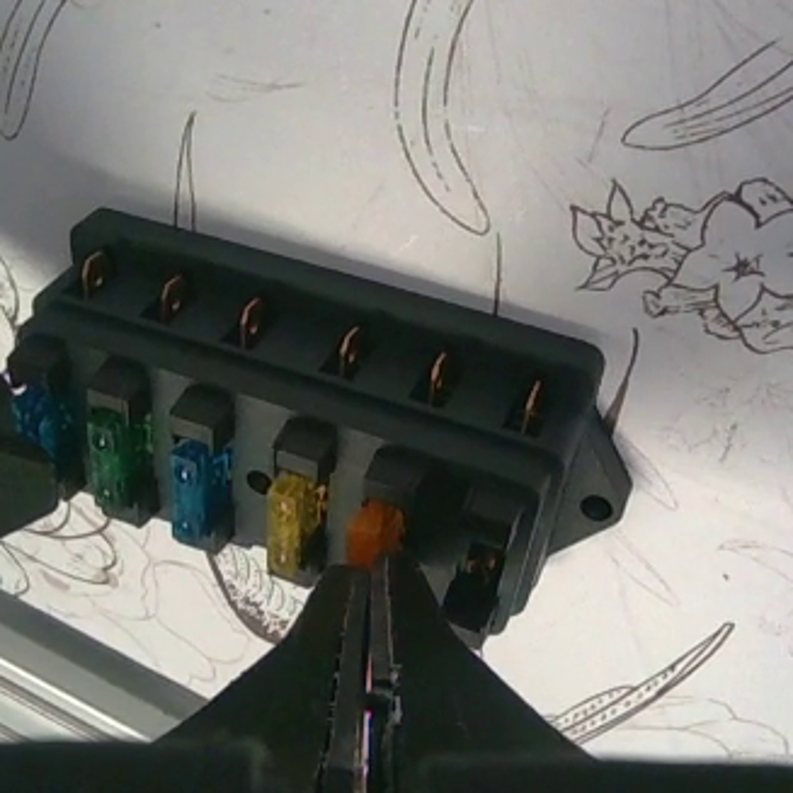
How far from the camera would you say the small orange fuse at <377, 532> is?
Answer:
14 centimetres.
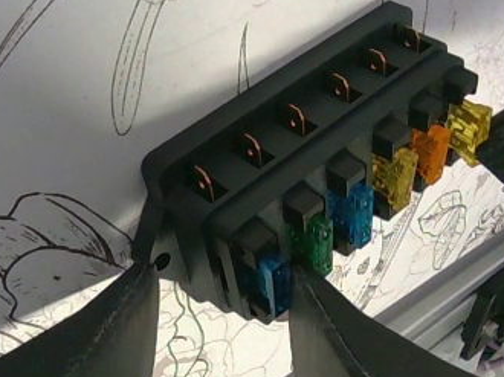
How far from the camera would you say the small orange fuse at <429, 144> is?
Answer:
17 centimetres.
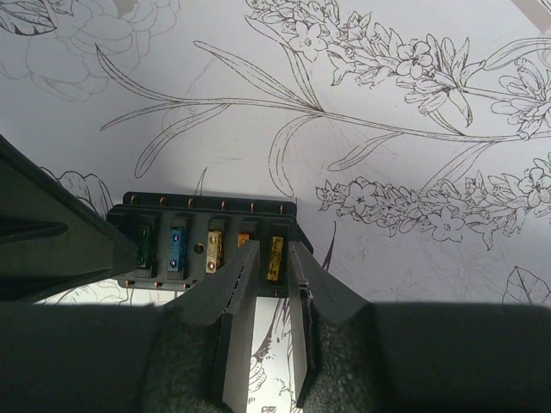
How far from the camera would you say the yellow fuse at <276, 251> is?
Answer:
16 centimetres.
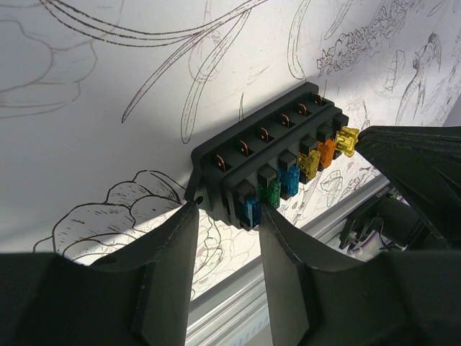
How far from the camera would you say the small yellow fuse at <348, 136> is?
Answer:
17 centimetres.
